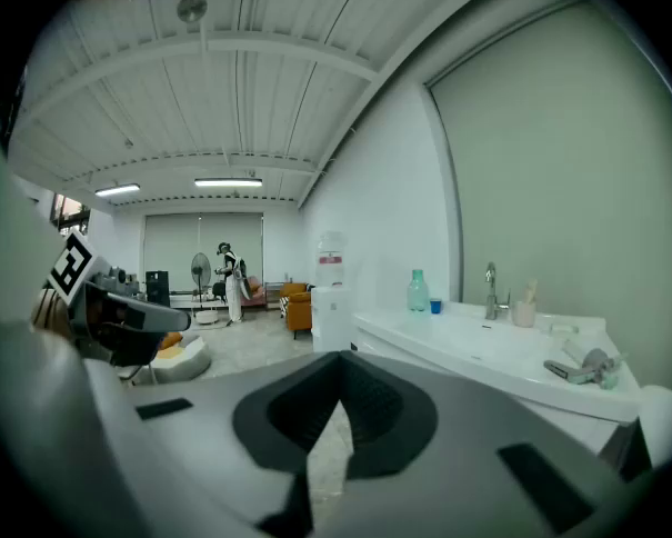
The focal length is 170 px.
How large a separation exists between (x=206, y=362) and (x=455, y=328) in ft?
7.303

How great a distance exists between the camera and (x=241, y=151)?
7.305ft

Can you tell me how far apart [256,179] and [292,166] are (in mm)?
703

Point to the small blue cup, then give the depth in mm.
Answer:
(435, 308), 828 mm

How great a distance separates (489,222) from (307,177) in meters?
3.418

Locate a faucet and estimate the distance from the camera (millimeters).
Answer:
[491, 288], 592 millimeters

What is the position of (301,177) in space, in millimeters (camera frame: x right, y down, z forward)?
(-736, -1953, 3269)

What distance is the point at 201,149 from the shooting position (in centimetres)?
192.3

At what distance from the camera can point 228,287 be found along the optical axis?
2.898 metres

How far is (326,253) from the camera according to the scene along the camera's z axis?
1.435m

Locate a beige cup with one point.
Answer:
(522, 312)

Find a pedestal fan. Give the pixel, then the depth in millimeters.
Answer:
(199, 269), 3400 millimeters

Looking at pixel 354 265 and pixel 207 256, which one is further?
pixel 207 256

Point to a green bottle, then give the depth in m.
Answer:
(418, 290), 0.908 m

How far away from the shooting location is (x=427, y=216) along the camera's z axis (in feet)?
3.227

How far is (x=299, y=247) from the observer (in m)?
4.466

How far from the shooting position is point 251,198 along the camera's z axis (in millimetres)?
4109

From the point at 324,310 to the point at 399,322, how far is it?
76.9cm

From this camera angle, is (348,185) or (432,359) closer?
(432,359)

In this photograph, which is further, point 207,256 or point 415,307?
point 207,256

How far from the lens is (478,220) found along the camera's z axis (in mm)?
783

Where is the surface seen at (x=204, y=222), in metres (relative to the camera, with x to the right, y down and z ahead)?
(-3.571, -1.244, 3.803)
